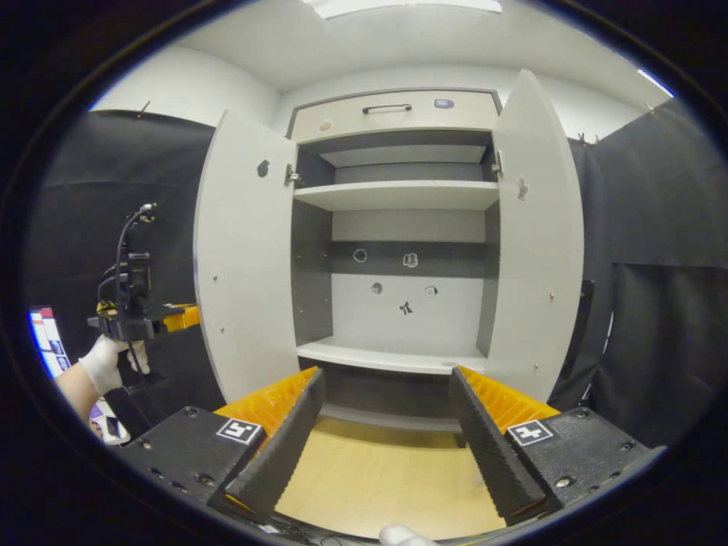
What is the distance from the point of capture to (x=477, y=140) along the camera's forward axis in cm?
46.3

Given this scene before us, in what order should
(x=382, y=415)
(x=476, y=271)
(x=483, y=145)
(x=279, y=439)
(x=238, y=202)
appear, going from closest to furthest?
(x=279, y=439)
(x=238, y=202)
(x=483, y=145)
(x=382, y=415)
(x=476, y=271)

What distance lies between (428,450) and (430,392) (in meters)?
0.230

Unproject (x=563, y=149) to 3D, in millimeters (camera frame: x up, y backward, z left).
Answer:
(153, -159, -205)

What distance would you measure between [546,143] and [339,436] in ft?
3.078

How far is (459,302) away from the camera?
30.98 inches

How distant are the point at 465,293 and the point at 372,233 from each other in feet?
1.317

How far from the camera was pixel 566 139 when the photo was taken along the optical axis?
154 mm

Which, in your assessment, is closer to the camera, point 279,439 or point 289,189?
point 279,439

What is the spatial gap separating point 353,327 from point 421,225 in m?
0.487

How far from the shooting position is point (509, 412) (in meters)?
0.076

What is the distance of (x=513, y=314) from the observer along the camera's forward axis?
0.348 m

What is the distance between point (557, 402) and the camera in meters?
0.808

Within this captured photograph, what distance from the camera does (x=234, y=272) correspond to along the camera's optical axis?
15.73 inches

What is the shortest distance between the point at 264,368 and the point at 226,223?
0.354 meters

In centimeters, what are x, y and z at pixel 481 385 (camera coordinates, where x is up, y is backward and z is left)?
(-7.0, -10.9, -6.3)

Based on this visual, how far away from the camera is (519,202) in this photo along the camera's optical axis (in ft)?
1.035

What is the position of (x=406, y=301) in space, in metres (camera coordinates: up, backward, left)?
(-0.114, -0.840, -0.150)

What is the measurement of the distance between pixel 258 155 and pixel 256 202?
11.4 cm

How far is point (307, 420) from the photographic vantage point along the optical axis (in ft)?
0.347

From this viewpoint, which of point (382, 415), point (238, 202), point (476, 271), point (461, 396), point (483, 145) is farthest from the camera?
point (476, 271)

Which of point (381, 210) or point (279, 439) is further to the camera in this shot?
point (381, 210)
